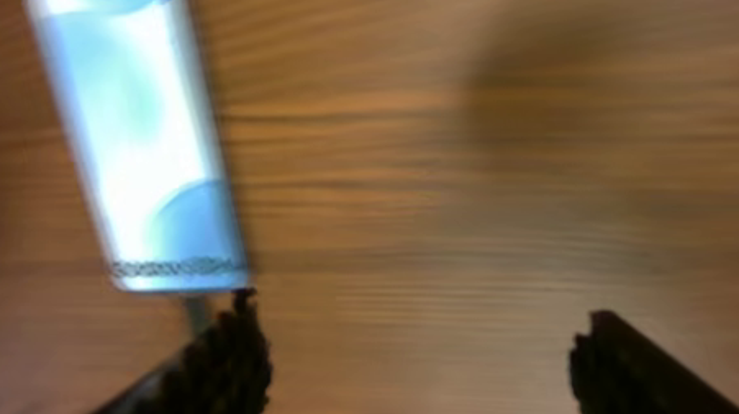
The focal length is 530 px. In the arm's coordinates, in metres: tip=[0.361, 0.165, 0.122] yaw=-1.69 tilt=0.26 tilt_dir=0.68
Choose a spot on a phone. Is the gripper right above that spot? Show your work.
Phone: at (107, 10)
Where the gripper would land: (498, 149)
Offset right in the picture ~ -0.175 m
Offset up in the picture ~ 0.057 m
Picture right, in the arm's axes = (cos(yaw), sin(yaw)) = (cos(-1.69), sin(-1.69)) = (-0.119, -0.993)
Picture up, in the arm's axes = (-sin(yaw), cos(yaw)) = (0.993, -0.119)
Move = offset right * picture right + offset up * picture up = -0.175 * (-0.119, -0.993) + 0.057 * (0.993, -0.119) = (0.077, 0.167) m
Target = tip + move = (0.361, 0.165) + (0.077, 0.167) = (0.438, 0.332) m
Length of the move = sqrt(0.077**2 + 0.167**2) = 0.184 m
Lined up (within 0.02 m)? 0.184 >= 0.02, so no
